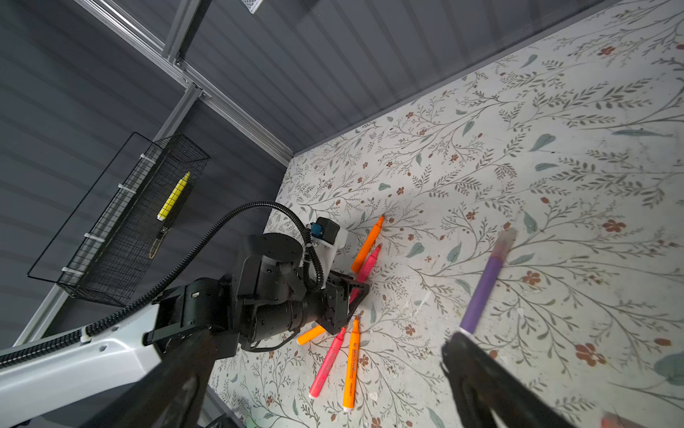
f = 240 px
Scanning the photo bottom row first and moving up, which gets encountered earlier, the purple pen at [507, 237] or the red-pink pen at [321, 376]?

The red-pink pen.

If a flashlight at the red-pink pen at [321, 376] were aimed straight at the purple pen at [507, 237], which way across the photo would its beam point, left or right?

Right.

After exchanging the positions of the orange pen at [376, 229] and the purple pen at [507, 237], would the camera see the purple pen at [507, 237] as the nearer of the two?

No.

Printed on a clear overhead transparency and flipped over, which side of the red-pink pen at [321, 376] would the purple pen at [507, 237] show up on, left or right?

Left.

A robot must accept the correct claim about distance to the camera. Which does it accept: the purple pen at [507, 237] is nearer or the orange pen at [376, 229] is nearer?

The purple pen is nearer.

